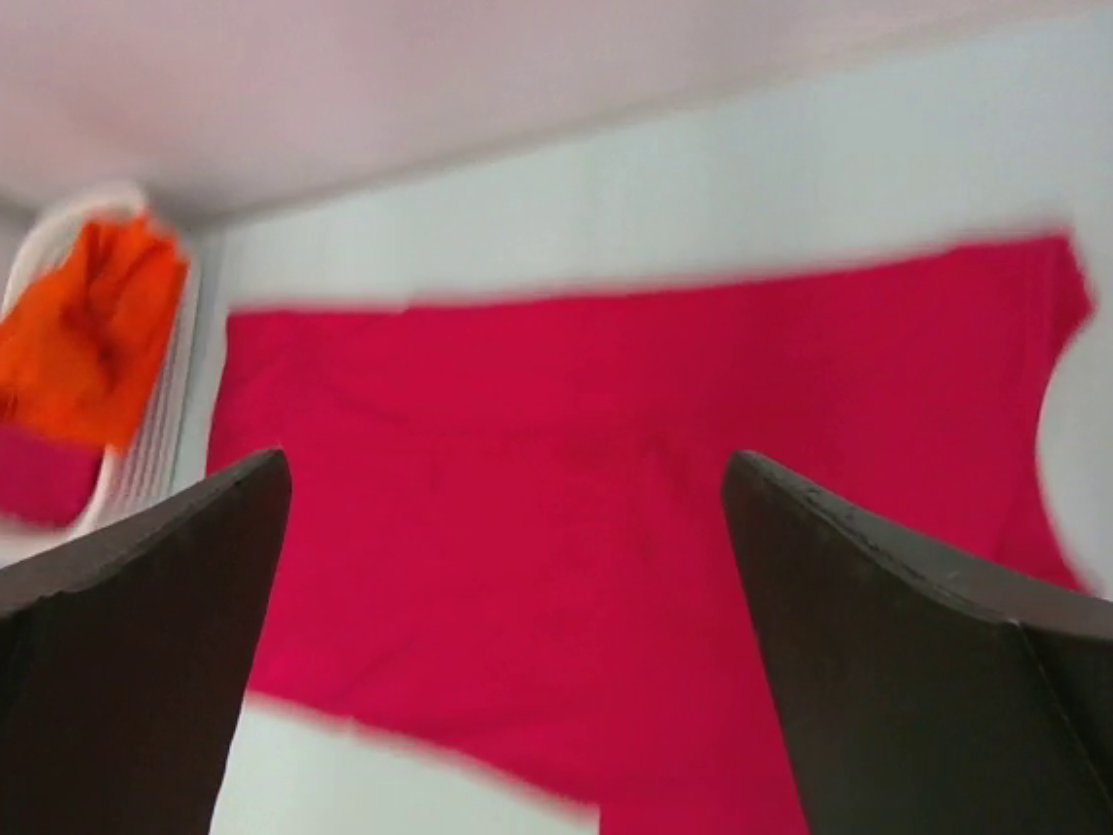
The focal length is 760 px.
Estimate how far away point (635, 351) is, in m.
0.500
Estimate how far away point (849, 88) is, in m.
0.475
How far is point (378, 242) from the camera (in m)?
0.651
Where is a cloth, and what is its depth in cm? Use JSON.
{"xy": [67, 370], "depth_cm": 64.9}
